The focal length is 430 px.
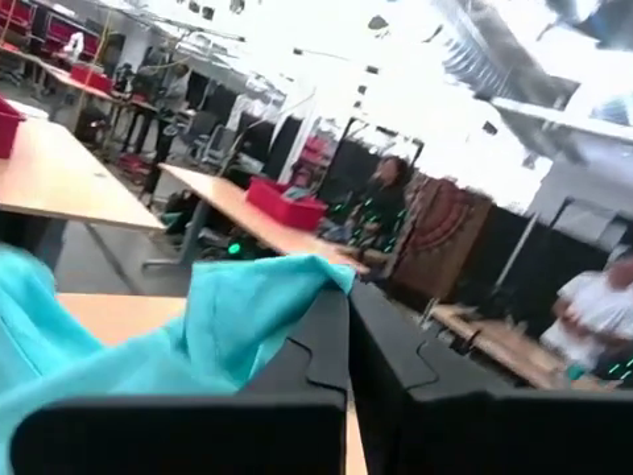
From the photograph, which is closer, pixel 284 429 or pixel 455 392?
pixel 284 429

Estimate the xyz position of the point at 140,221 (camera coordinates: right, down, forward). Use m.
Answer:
(-0.830, -0.078, 1.971)

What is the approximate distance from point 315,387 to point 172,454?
2.8 centimetres

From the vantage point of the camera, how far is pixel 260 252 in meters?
3.287

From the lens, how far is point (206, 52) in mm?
5168

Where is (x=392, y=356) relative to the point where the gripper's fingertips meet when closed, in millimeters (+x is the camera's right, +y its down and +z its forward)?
(7, 0, -40)

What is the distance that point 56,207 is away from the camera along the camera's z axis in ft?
5.610

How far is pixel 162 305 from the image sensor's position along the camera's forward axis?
1232 mm

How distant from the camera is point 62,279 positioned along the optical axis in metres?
2.693

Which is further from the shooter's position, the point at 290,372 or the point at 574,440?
the point at 290,372

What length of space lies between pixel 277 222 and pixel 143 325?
210.5 cm

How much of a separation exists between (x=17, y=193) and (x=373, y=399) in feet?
6.700

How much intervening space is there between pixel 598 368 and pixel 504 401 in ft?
11.256

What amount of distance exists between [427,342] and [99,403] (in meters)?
0.055

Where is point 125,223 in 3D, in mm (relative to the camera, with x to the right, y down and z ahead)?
(-865, -63, 1893)

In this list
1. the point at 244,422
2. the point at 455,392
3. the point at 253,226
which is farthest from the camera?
the point at 253,226

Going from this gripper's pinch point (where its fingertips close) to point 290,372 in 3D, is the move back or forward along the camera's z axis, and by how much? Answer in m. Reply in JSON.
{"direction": "back", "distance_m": 0.046}

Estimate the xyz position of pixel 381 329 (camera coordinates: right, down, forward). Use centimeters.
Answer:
(1.2, 1.7, 7.9)

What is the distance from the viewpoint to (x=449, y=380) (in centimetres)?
6.2

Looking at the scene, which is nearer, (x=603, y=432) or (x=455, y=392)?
(x=603, y=432)

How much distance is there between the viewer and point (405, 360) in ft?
0.221

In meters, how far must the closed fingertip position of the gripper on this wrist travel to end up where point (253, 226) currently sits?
2.817

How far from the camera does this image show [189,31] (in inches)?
202.92

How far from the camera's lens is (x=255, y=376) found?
6.2cm

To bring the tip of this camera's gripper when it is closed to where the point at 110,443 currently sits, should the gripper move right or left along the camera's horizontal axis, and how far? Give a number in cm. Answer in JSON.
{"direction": "left", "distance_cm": 2.2}

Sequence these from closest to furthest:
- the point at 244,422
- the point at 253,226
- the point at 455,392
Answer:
the point at 244,422 < the point at 455,392 < the point at 253,226

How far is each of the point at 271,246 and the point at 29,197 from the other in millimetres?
1329
